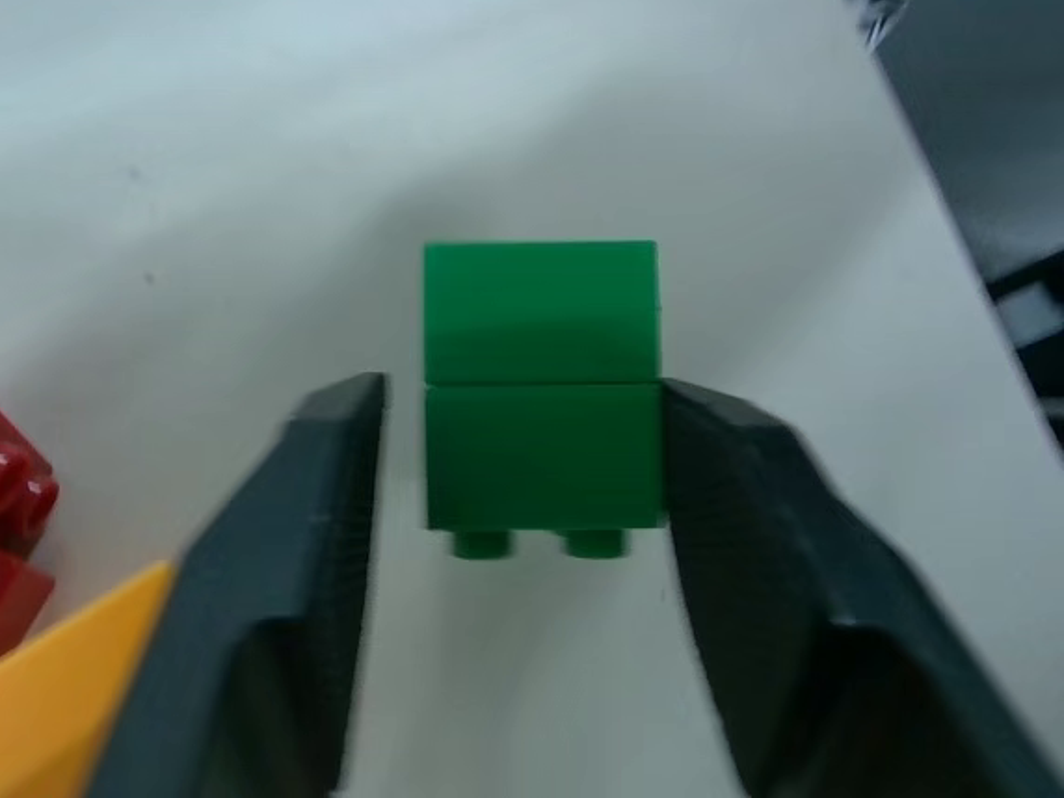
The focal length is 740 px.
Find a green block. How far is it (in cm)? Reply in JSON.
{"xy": [516, 313], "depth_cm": 9.8}
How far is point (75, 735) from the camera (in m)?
0.09
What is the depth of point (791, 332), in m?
0.16
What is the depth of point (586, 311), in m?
0.10
